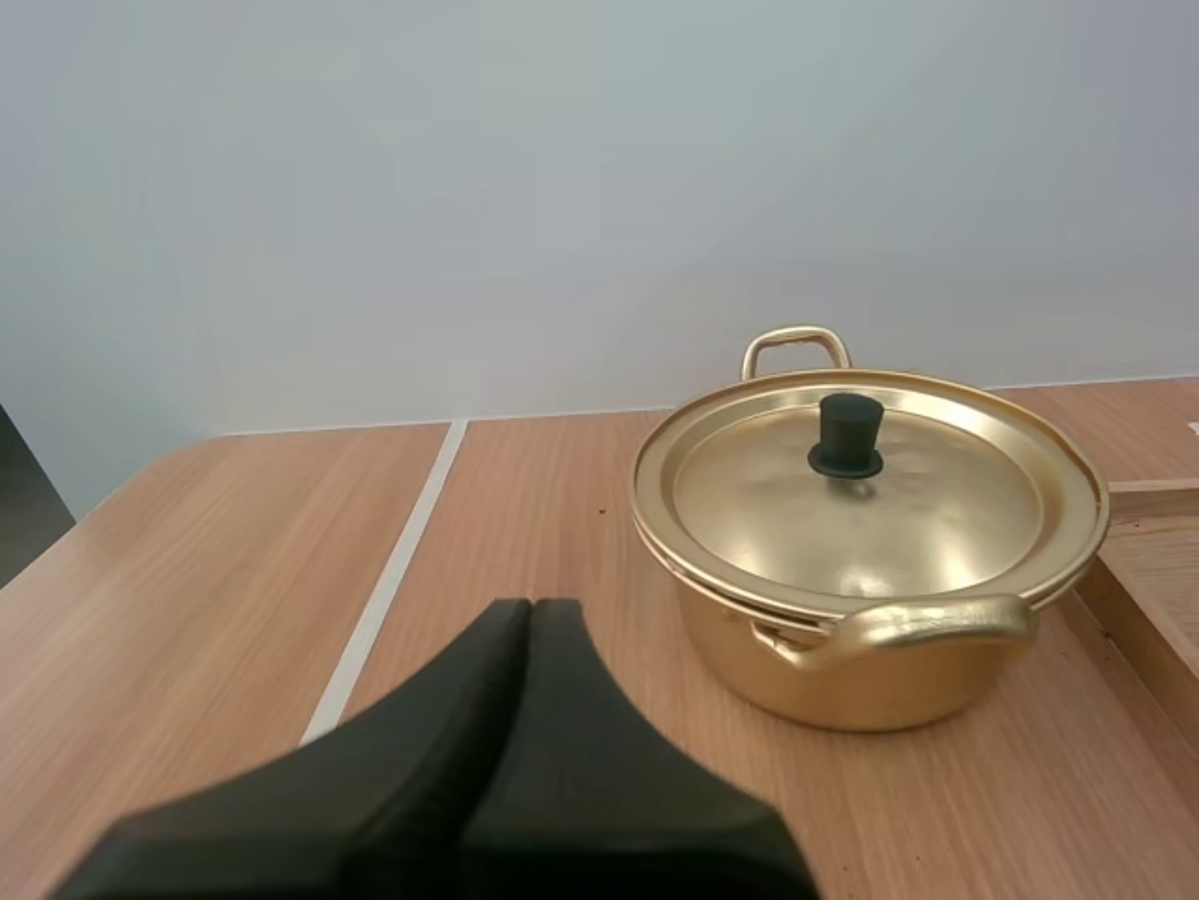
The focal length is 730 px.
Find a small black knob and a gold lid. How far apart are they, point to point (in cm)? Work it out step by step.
Small black knob: pixel (851, 417), depth ≈ 26.2 cm
Gold lid: pixel (984, 501), depth ≈ 25.5 cm
Offset across the image ≈ 5.4 cm
Depth offset = 26.2 - 25.5 = 0.7 cm
Distance = √(offset across the image² + depth offset²) = √(5.4² + 0.7²) = 5.4 cm
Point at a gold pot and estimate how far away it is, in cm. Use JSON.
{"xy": [864, 533], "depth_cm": 24.5}
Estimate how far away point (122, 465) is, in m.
0.55
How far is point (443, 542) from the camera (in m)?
0.39
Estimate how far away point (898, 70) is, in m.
0.39
